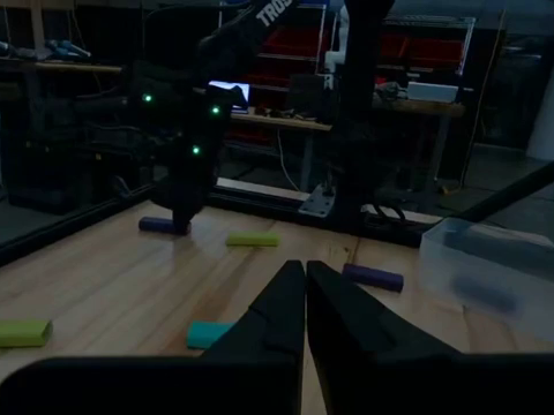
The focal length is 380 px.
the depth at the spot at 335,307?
Approximately 7cm.
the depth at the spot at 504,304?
Approximately 43cm.
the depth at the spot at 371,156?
Approximately 59cm.
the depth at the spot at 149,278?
Approximately 44cm.
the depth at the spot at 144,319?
Approximately 37cm.
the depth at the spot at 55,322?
Approximately 35cm.
